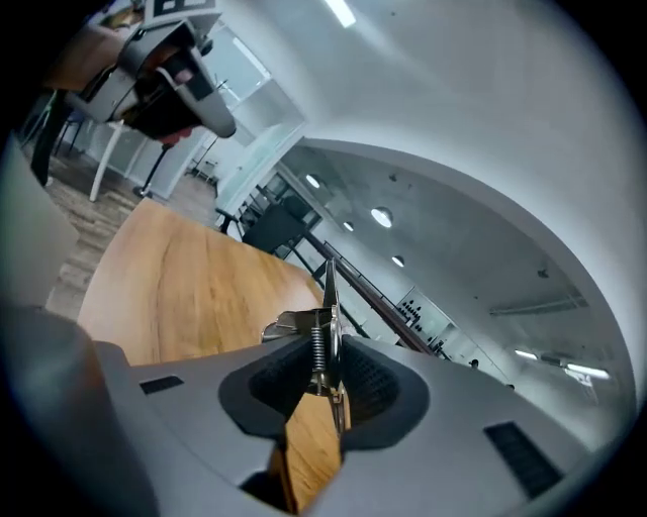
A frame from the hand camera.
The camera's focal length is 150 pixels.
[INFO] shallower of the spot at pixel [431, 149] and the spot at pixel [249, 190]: the spot at pixel [431, 149]
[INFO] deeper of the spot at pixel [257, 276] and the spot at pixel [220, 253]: the spot at pixel [257, 276]
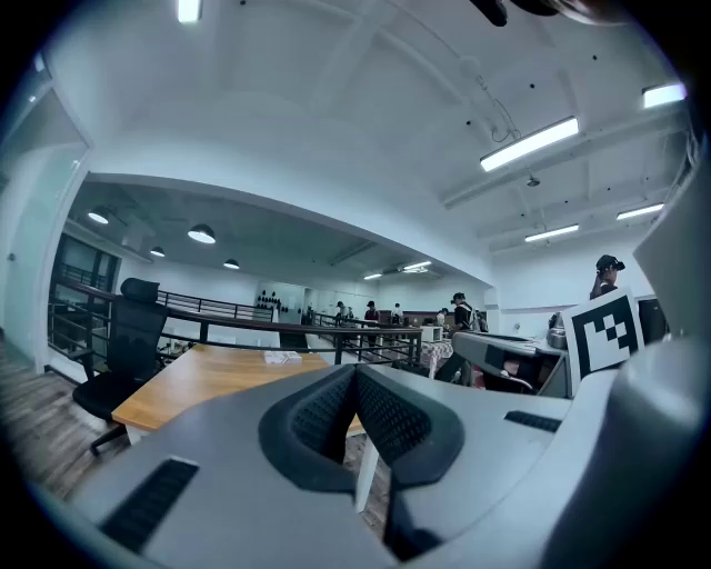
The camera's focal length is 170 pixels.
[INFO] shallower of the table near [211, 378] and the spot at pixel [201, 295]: the table near [211, 378]
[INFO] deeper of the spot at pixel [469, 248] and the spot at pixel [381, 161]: the spot at pixel [469, 248]
